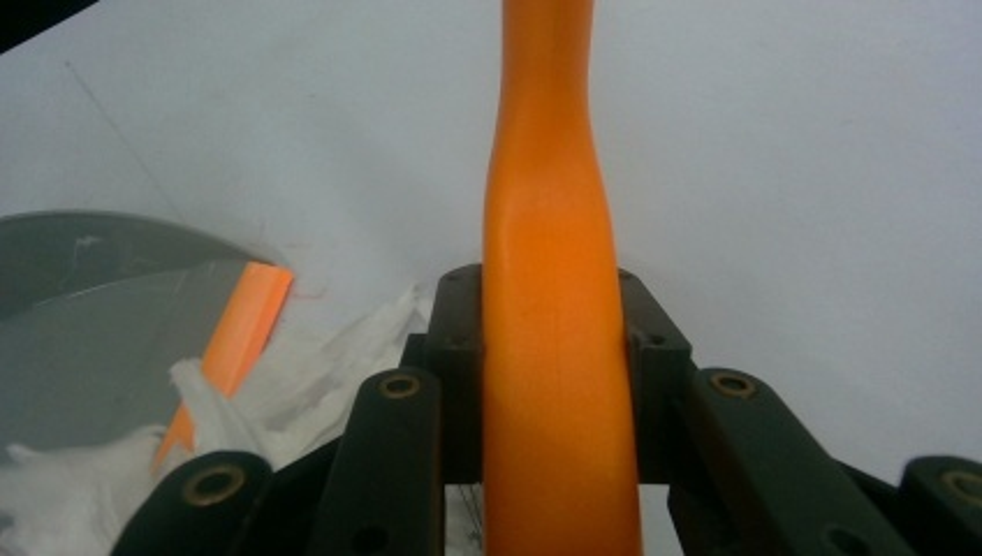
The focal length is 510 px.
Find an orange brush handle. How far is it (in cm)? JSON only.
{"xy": [561, 473], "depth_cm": 7.1}
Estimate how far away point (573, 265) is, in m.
0.085
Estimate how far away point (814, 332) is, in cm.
15.3
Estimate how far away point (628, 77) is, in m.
0.216
